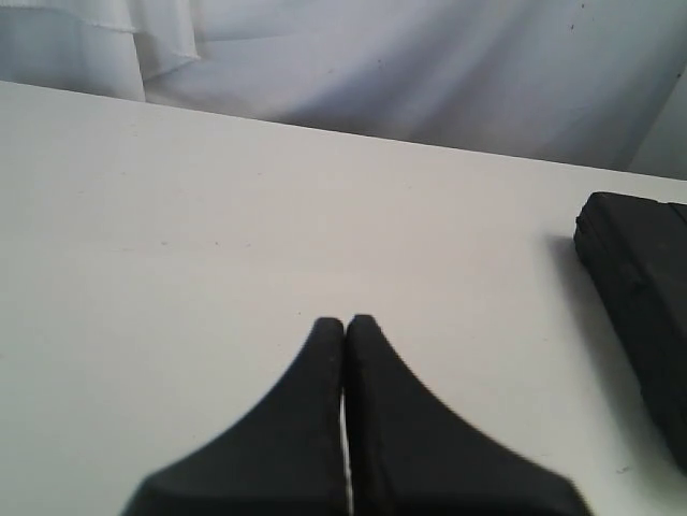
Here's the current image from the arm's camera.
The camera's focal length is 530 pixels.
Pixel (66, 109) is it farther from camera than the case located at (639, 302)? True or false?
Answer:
True
